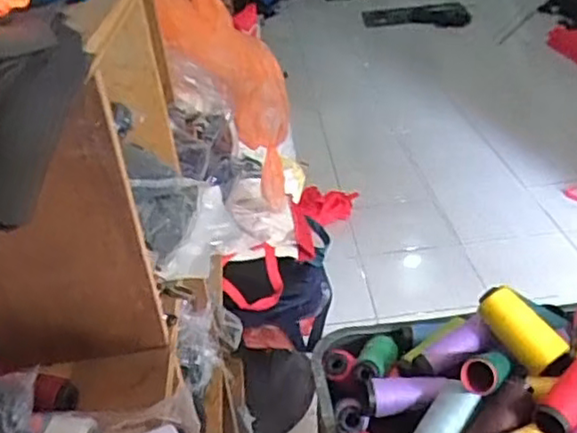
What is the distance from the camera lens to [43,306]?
67.5cm

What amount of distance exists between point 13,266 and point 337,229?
2.063 metres

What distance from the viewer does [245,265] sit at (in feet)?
4.855

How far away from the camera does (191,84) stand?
1.288 m

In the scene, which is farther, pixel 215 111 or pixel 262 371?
pixel 262 371

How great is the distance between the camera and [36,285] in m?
0.665

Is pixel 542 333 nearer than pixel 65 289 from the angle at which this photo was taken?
No

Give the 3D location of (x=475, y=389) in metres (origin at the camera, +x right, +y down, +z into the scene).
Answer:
(0.206, 0.192, 0.726)

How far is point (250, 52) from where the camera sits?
48.94 inches

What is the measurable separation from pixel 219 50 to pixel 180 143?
311 mm

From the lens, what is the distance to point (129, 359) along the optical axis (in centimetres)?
70.7

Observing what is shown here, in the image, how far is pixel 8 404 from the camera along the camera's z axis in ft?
1.586

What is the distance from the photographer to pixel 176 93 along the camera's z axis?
1315mm

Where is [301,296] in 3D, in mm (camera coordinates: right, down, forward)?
(29, 183, 1519)

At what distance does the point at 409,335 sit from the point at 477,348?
0.129 meters

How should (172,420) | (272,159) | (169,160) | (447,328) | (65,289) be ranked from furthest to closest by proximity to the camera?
(272,159)
(169,160)
(447,328)
(65,289)
(172,420)

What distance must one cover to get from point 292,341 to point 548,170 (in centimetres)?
164.5

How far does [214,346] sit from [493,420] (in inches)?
19.18

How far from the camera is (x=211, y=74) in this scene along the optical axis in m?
1.300

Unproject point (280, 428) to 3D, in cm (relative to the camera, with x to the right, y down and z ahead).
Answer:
(-2.5, 60.8, 189.0)

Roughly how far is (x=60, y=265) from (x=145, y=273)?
8.1 centimetres

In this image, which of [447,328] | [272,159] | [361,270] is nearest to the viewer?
[447,328]
